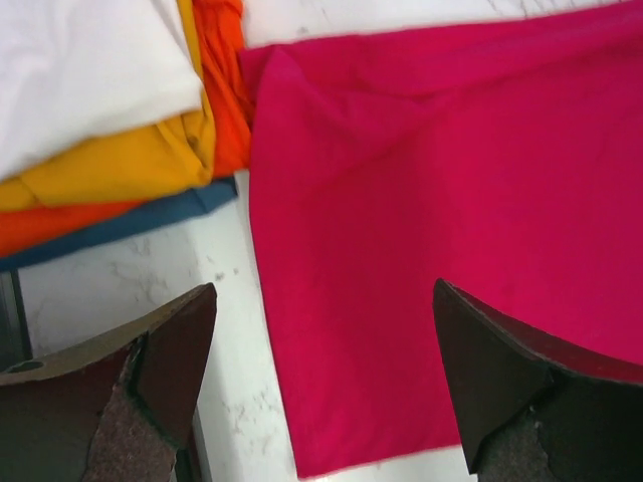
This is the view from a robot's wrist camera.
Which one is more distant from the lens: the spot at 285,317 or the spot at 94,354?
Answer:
spot at 285,317
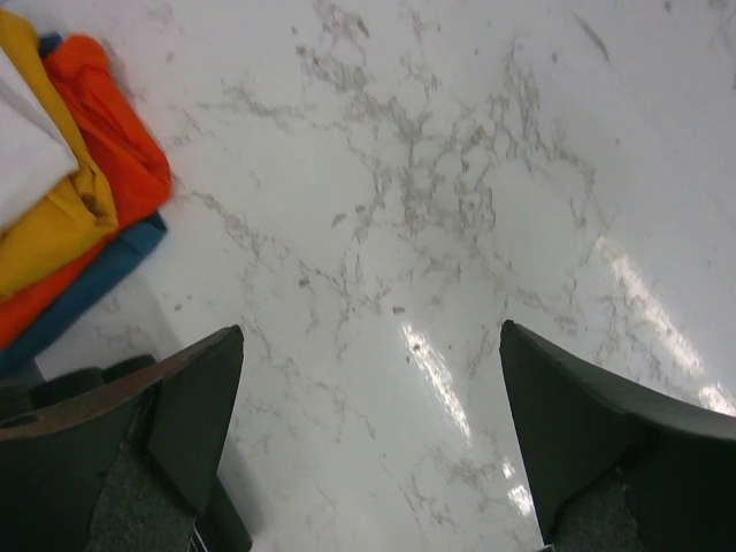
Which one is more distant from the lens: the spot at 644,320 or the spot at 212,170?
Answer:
spot at 212,170
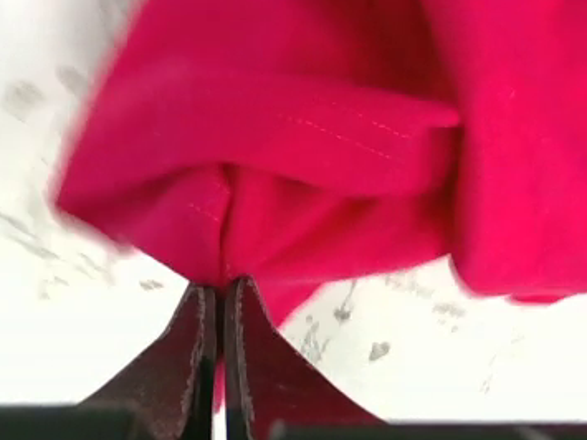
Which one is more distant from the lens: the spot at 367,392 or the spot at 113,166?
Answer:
spot at 367,392
